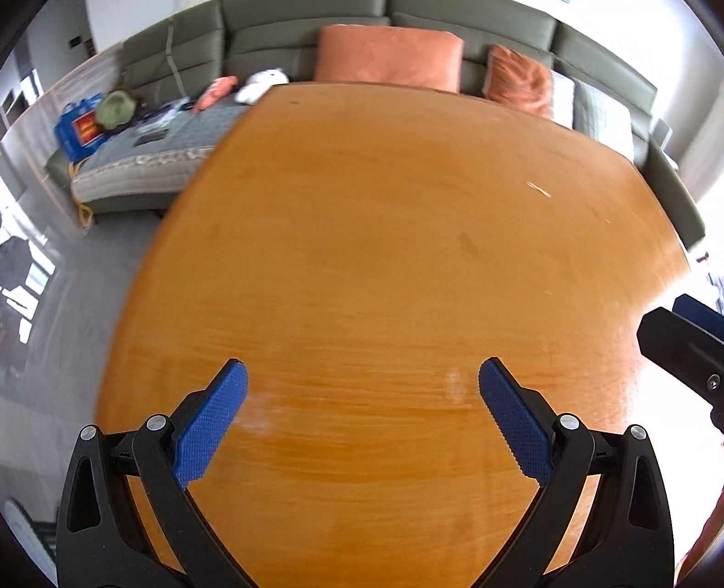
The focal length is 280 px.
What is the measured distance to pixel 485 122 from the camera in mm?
326

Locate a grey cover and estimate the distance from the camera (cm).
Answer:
[173,143], 74.9 cm

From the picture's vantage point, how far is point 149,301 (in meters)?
0.18

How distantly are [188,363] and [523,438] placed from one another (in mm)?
191

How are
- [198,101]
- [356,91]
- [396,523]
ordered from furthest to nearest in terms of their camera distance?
[198,101] → [356,91] → [396,523]

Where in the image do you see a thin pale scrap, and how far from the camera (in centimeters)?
(534, 187), 26.0 centimeters

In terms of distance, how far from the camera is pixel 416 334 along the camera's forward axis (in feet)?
0.59

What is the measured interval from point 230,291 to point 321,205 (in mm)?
103

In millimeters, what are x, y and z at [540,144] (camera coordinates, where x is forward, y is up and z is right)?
(313, 217, 260)

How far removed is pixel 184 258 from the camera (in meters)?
0.20

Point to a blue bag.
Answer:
(78,129)

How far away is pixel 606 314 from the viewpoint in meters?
0.19

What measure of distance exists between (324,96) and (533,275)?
369mm

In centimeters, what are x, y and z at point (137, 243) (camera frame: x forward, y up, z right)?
(106.9, 24.6, -110.7)

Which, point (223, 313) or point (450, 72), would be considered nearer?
point (223, 313)

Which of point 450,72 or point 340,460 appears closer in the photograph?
point 340,460

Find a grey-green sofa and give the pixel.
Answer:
(281,37)

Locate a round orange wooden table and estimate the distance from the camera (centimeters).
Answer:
(387, 254), 20.8 centimeters

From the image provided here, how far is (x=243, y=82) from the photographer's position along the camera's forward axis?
92.2cm

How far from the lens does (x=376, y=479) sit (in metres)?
0.14

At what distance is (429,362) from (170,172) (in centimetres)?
101.8

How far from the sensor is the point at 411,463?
141mm
